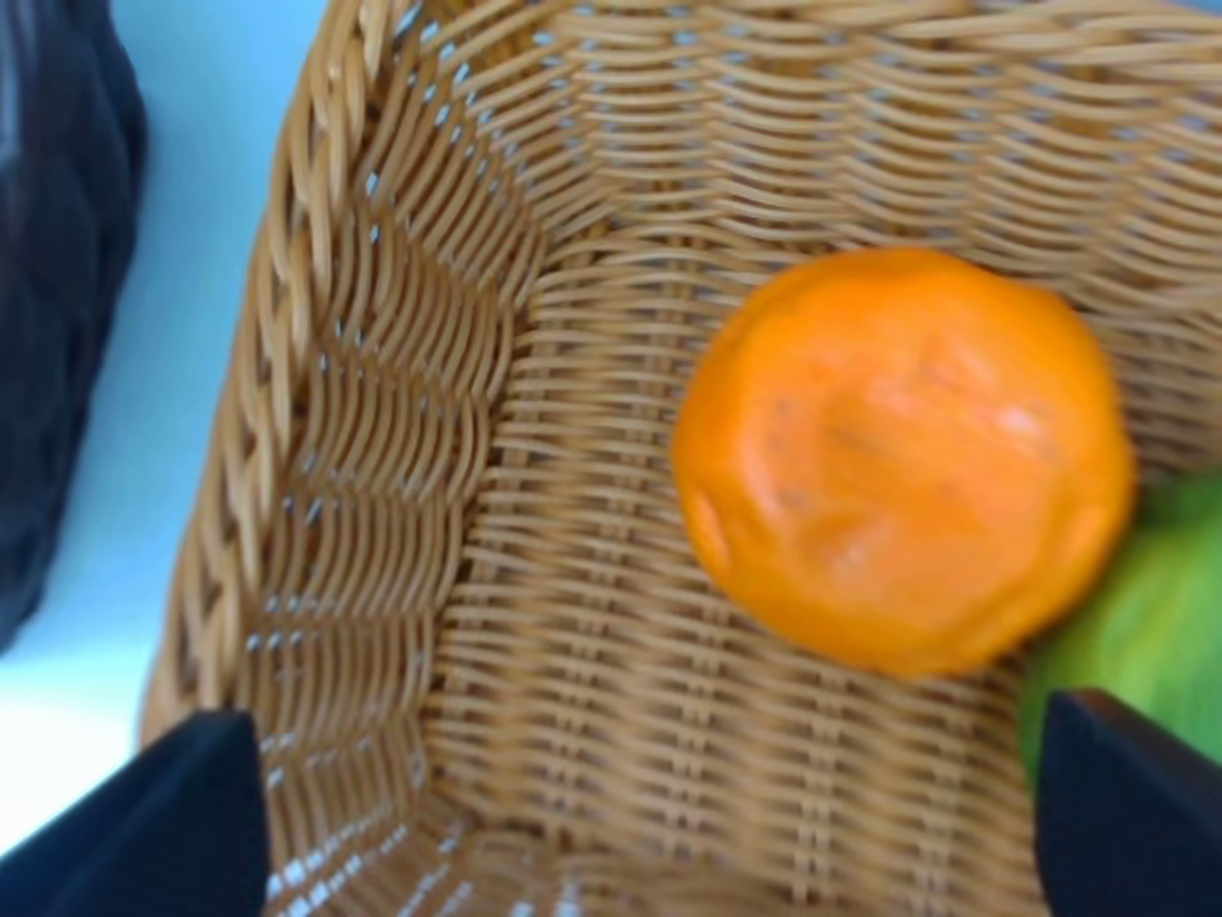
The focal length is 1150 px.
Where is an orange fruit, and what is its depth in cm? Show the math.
Location: (898, 461)
Endpoints: (690, 385), (1117, 539)
Span in pixels = √((1117 − 690)² + (539 − 385)²) = 454 px
True span ≈ 7.2 cm
Distance from the camera = focal length × true span ÷ span in pixels = 1150 × 7.2 ÷ 454 = 18.2 cm
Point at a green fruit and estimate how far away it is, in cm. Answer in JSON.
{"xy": [1146, 612], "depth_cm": 17.8}
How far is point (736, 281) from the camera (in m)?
0.23
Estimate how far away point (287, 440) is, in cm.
17.7
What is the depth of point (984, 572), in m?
0.17
